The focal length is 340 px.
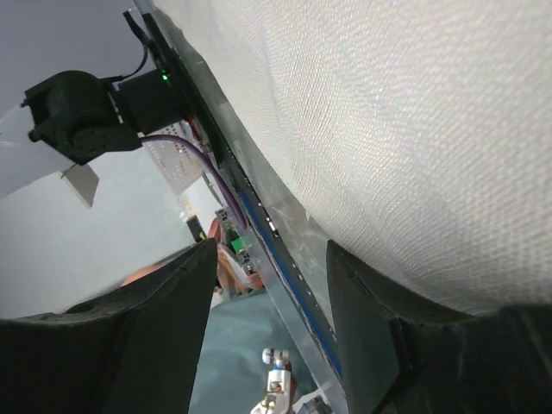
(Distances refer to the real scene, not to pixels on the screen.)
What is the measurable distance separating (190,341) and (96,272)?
9.228ft

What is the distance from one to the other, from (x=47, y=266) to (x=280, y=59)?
296.2cm

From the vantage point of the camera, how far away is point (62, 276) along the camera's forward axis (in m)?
2.474

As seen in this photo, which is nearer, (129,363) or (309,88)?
(129,363)

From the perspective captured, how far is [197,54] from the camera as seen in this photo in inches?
10.20

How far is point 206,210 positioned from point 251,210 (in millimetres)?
1834

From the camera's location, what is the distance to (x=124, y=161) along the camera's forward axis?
2.663 m

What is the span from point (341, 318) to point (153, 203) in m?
2.758

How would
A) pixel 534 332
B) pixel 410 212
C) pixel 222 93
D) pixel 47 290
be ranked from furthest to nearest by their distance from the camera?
pixel 47 290 > pixel 222 93 > pixel 410 212 > pixel 534 332

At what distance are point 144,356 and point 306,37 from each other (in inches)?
3.34

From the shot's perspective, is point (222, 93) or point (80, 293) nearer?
point (222, 93)

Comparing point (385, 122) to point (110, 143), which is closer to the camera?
point (385, 122)

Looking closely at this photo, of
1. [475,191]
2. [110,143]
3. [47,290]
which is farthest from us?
[47,290]

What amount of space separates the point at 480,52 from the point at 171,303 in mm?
87

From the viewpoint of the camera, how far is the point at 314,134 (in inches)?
4.27

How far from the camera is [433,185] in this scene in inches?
2.66

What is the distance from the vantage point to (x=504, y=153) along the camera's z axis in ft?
0.164

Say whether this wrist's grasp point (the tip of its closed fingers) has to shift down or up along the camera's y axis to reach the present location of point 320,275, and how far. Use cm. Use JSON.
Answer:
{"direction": "down", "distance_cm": 2.5}

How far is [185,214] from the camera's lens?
2.688 metres

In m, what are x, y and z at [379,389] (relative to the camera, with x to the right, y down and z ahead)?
(0.020, 0.038, 0.070)

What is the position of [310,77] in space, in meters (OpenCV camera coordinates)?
(0.008, -0.035, 0.093)

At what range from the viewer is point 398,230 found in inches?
3.53

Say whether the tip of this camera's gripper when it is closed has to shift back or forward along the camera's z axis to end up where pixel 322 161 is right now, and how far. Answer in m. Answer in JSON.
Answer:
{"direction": "back", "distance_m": 0.036}

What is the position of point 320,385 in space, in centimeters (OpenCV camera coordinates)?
(7.7, 36.8, 68.5)

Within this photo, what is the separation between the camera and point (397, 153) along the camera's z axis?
73mm

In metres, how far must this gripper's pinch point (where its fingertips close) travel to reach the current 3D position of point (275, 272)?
0.249

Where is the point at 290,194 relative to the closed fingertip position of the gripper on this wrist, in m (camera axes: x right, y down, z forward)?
(0.009, -0.024, 0.036)
